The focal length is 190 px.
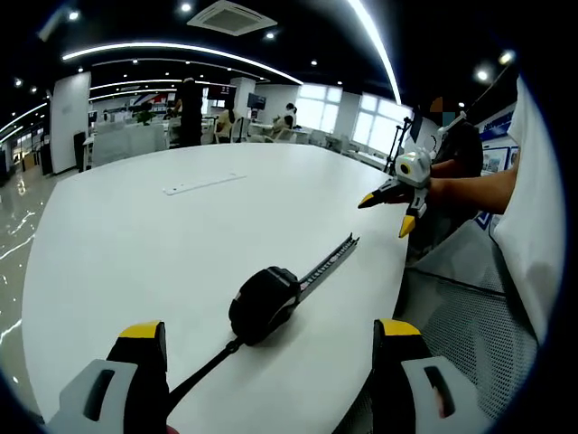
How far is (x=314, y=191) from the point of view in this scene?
26.49 inches

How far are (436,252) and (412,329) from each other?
376 mm

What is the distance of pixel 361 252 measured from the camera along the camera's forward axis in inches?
15.85

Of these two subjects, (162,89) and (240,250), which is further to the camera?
(162,89)

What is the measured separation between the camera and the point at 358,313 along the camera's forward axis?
0.859 feet

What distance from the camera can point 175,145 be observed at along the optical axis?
10.022ft

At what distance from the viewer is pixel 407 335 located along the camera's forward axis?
68 mm

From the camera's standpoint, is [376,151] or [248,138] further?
[376,151]

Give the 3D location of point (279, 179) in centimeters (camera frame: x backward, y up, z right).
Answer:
(-70.2, 19.1, 0.8)

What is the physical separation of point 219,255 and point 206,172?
17.64 inches

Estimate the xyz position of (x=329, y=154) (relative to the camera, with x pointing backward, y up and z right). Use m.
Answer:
(-1.638, 0.709, 0.483)

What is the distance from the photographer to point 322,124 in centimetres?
559.5

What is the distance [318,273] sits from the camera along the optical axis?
0.316 m

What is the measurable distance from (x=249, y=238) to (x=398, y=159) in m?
0.365

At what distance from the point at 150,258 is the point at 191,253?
0.075 m

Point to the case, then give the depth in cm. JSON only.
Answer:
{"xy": [263, 303], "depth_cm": 17.6}

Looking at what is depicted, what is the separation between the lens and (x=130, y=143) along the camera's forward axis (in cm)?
76.2

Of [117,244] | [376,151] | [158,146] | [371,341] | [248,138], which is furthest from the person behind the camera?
[376,151]
